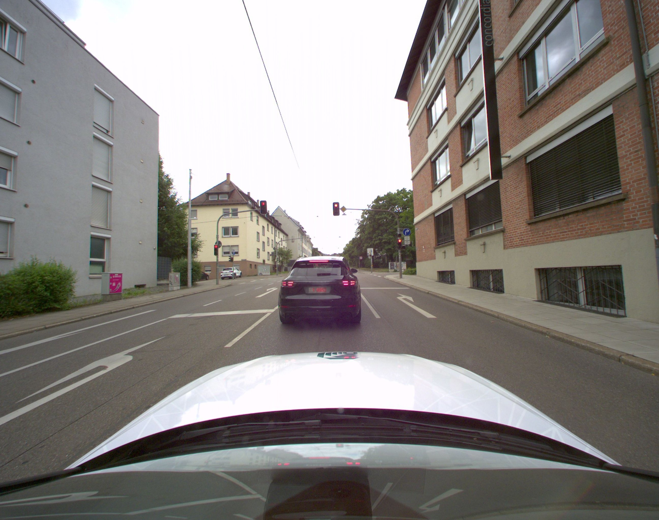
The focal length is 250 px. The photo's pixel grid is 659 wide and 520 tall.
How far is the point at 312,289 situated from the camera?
17.9ft

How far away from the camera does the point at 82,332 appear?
624cm

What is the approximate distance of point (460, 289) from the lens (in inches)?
436

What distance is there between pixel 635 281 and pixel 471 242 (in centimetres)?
648

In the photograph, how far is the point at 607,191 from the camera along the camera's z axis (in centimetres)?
592

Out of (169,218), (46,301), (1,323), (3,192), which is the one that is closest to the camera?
(1,323)

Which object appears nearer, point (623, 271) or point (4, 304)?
point (623, 271)

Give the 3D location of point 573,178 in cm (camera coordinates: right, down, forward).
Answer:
(658, -217, 677)

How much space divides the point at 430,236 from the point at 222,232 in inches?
1243

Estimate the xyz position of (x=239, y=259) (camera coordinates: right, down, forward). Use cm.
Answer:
(-1442, 11, 3749)

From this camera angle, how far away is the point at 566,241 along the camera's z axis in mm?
6899

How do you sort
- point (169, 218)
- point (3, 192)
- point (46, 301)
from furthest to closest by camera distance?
point (169, 218), point (3, 192), point (46, 301)

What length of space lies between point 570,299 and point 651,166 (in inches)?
175

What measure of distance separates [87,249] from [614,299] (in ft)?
68.3

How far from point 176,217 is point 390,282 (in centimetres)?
1771

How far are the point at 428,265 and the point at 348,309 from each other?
43.7ft

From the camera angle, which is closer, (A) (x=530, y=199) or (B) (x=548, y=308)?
(B) (x=548, y=308)

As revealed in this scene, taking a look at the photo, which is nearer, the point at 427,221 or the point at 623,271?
the point at 623,271

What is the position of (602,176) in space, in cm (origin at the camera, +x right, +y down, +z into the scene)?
(656, -198, 601)

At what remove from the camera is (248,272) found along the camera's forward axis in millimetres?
37706

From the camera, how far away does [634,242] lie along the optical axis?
5311mm

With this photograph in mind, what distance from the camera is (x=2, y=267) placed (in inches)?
379

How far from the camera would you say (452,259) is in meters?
13.7
